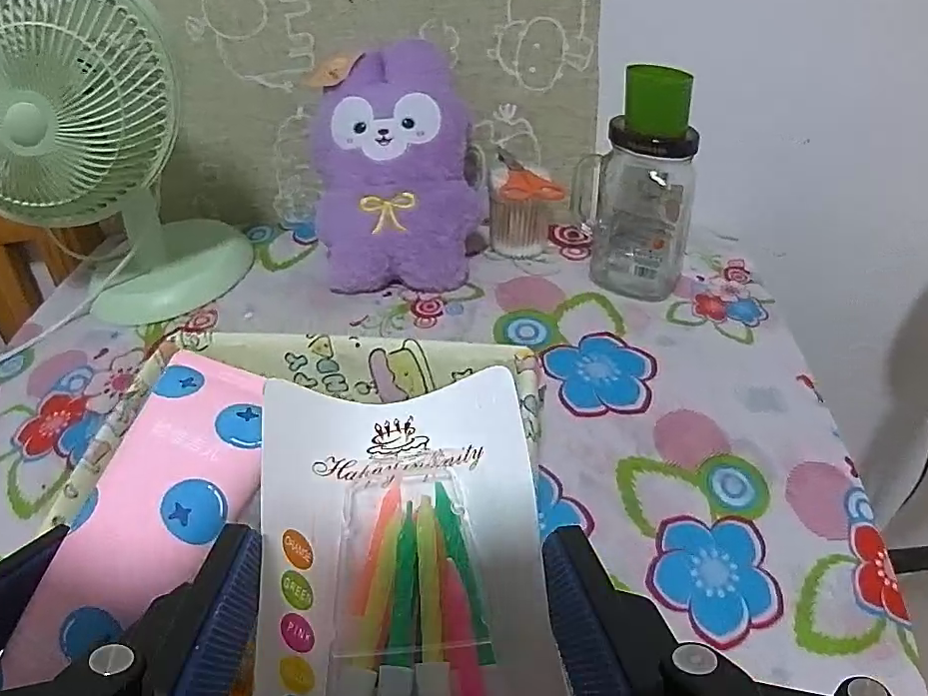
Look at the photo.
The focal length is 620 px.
Query: Does a 6cm opening suffice to grasp the purple plush across its width?
Result: No
Query: Who's closer to the camera, the carded candle pack or the purple plush? Answer in a sentence.
Result: Between the carded candle pack and the purple plush, the one more in the foreground is the carded candle pack.
Query: Find the distance between the pink tube and the camera. No need to be exact. Answer in a sentence.
Result: The distance from the camera to the pink tube is 14cm.
